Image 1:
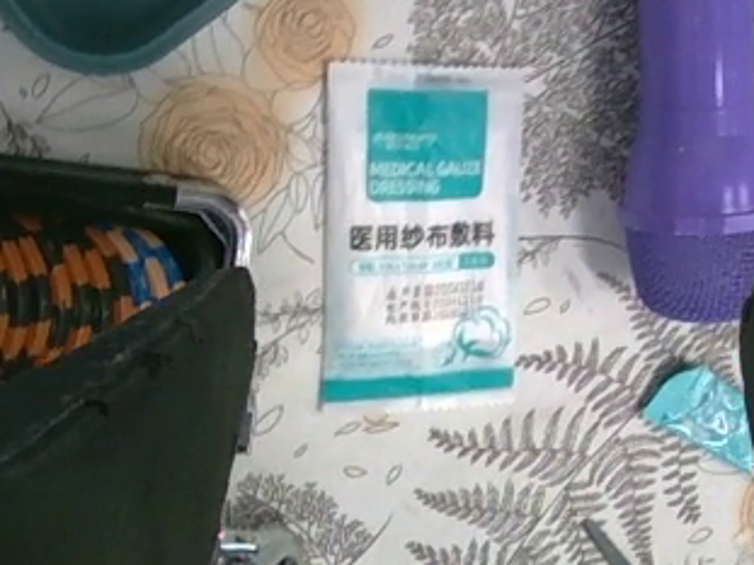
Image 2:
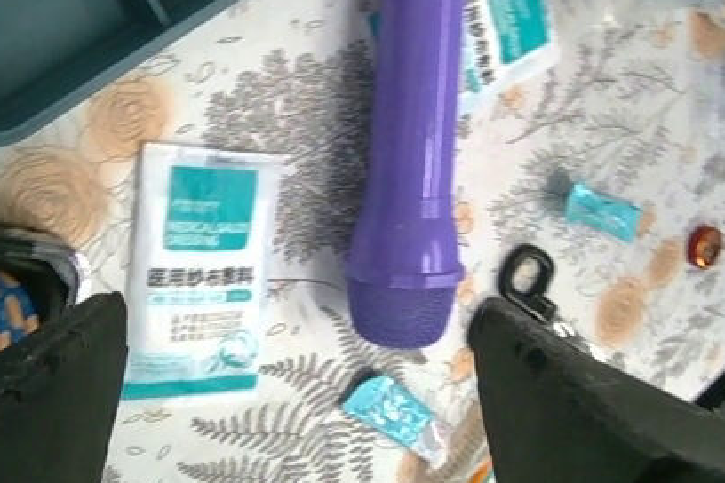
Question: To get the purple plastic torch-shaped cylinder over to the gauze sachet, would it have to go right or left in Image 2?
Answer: Left.

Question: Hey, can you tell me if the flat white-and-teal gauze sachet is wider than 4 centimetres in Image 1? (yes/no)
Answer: Yes.

